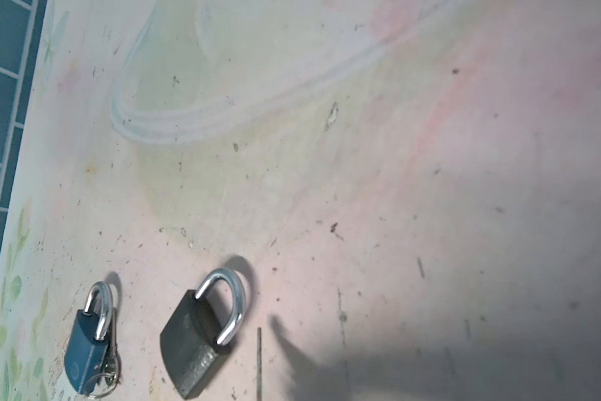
<question>I'd like the real length of the padlock seen at (193, 338), please.</question>
<answer>2.0 inches</answer>
<question>How far off is the padlock seen at (193, 338) from whoever took this picture?</question>
<answer>5.2 inches</answer>
